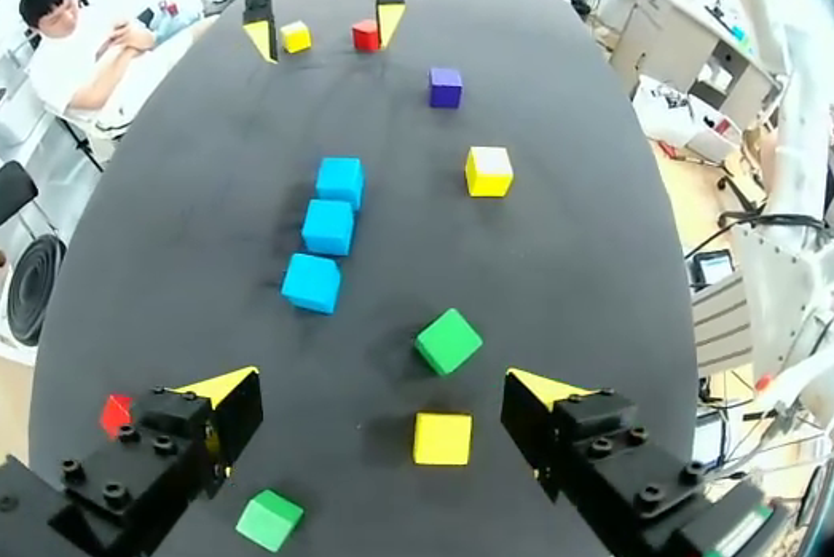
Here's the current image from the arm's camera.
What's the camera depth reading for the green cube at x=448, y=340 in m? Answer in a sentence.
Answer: The green cube at x=448, y=340 has a depth from the camera of 0.196 m.
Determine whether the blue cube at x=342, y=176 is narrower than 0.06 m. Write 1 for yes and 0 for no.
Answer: 1
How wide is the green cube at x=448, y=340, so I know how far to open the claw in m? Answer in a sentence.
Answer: From the image, the width of the green cube at x=448, y=340 is estimated at 0.033 m.
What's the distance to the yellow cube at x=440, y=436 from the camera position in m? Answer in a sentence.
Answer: Measured from the camera, the yellow cube at x=440, y=436 is 0.172 m away.
